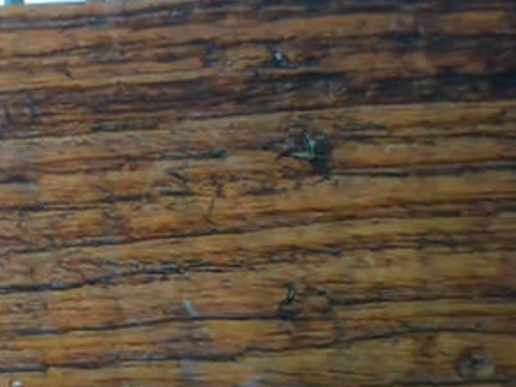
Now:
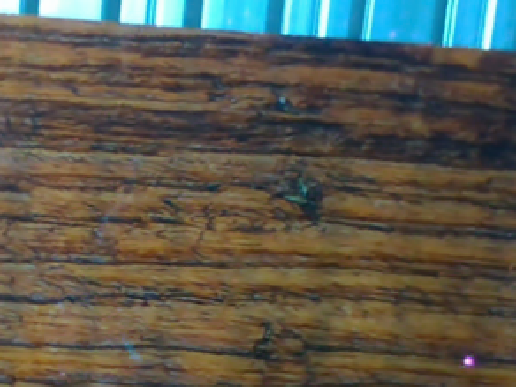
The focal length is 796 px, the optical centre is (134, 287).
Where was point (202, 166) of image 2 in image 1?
[204, 134]
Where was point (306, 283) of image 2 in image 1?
[325, 239]
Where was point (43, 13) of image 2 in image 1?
[28, 0]
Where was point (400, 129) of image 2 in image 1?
[404, 70]
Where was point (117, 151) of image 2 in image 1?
[118, 129]
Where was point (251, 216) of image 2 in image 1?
[260, 178]
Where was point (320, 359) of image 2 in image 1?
[348, 313]
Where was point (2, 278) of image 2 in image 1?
[22, 269]
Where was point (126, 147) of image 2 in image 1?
[126, 124]
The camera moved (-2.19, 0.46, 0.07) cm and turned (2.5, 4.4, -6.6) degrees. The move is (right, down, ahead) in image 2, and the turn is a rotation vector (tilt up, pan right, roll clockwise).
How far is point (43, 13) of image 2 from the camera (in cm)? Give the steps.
In image 1: (28, 0)
Lens distortion: small
With the camera's turn undone = (28, 0) rotated by (-2.5, -4.4, 6.6) degrees = (-1, 22)
Shift in x = -1 − 43 = -44 px
Pixels from centre = -1 − 134 = -135 px
Depth = (focal length × move right − pixels from centre × move ahead) ÷ shift = (796 × (-2.19) − (-135) × 0.07) ÷ (-44) = (-1743.24 − (-9.45)) ÷ (-44) = -1733.79 ÷ (-44) = 39.4 cm
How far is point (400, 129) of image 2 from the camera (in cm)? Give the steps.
In image 1: (404, 70)
Lens distortion: small
With the camera's turn undone = (404, 70) rotated by (-2.5, -4.4, 6.6) degrees = (355, 139)
Shift in x = 355 − 400 = -45 px
Pixels from centre = 355 − 134 = 221 px
Depth = (focal length × move right − pixels from centre × move ahead) ÷ shift = (796 × (-2.19) − 221 × 0.07) ÷ (-45) = (-1743.24 − 15.47) ÷ (-45) = -1758.71 ÷ (-45) = 39.1 cm
